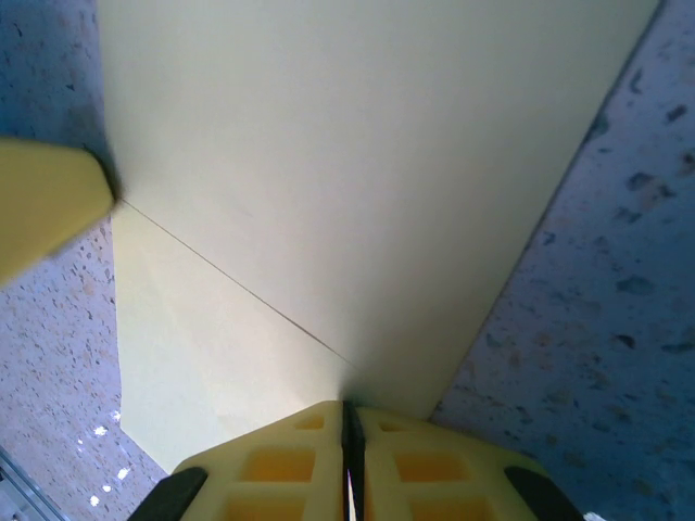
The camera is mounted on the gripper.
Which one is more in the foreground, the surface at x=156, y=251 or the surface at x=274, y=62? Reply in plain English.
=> The surface at x=274, y=62 is closest.
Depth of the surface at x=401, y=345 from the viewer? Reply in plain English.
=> 7.8 centimeters from the camera.
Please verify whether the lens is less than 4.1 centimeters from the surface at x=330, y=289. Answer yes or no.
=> No.
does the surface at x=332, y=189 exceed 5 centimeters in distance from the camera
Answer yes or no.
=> Yes.
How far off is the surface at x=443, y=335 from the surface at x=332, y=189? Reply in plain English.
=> Looks like 3.1 centimeters.
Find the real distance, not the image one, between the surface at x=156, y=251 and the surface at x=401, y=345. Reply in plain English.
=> Around 6.9 centimeters.
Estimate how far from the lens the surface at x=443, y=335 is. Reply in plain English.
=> Around 7.2 centimeters.
